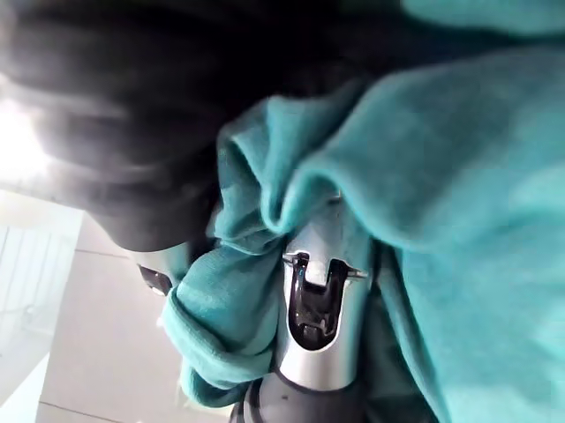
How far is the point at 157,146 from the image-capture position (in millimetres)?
67

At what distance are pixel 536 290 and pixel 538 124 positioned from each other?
0.045m

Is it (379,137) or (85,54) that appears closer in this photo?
(85,54)

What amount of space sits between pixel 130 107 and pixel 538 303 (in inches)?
4.23

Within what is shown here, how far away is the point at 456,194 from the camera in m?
0.067

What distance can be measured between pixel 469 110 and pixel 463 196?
33mm

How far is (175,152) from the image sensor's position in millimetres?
70

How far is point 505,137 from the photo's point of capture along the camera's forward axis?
0.078 m

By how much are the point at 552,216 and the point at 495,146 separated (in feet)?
0.108

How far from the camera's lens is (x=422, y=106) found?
3.25 inches

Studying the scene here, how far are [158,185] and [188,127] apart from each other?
0.062 ft

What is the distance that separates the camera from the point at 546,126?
7.1 centimetres

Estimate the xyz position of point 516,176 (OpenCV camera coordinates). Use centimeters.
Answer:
(6.2, -1.2, 6.9)

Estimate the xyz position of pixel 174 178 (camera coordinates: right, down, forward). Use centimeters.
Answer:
(-2.9, -1.2, 7.6)

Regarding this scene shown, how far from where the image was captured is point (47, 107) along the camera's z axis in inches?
2.38

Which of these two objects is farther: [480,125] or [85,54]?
[480,125]

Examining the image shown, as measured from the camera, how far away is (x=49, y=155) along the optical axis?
70 mm

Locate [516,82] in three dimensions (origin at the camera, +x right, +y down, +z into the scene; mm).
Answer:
(69, -40, 76)

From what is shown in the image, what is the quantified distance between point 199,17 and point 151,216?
0.054 metres

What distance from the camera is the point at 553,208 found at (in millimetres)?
55
